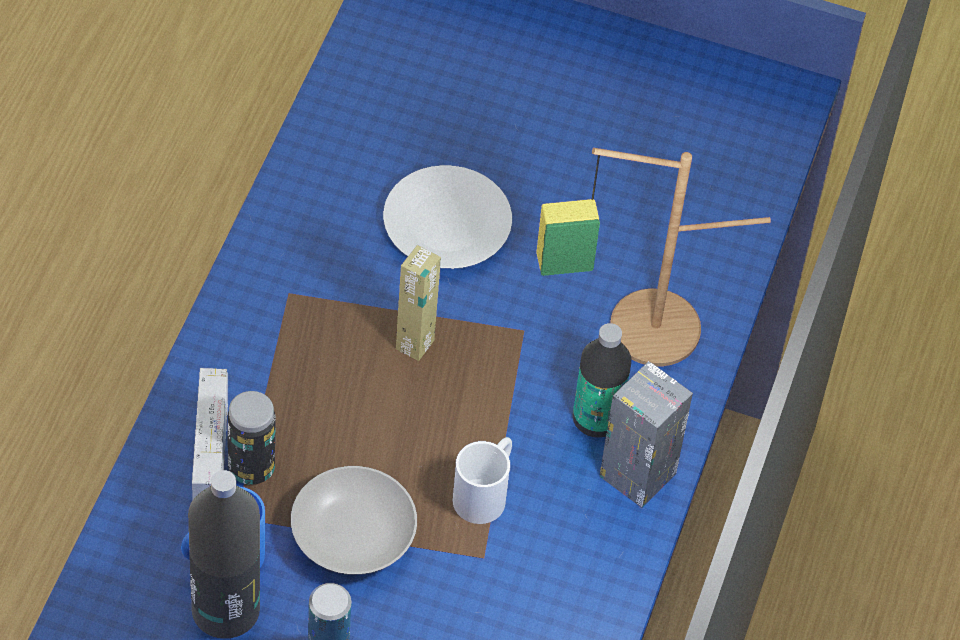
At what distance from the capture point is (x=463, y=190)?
14.360ft

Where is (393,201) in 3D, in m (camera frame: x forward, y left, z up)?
(4.349, 0.122, 0.167)

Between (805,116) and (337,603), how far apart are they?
3.737ft

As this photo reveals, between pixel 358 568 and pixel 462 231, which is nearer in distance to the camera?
pixel 358 568

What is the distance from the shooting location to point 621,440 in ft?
13.189

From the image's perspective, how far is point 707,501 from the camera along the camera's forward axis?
519.1 centimetres

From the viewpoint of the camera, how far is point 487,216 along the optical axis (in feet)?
14.284

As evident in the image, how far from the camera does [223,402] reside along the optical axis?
4.047 meters

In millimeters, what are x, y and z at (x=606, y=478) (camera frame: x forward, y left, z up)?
(4112, -169, -212)

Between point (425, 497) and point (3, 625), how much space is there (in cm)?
116.1

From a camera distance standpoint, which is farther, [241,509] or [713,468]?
[713,468]

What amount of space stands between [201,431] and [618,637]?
1.986 feet

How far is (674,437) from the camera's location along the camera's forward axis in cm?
402.3

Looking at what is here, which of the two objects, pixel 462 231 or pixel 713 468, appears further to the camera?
pixel 713 468

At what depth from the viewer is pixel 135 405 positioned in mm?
5235

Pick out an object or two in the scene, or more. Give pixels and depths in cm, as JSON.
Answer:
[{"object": "box", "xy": [210, 427], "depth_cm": 402.3}, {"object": "bowl", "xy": [354, 520], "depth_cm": 405.5}]

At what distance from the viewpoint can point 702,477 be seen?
17.120 ft

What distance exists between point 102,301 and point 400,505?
144.0 centimetres
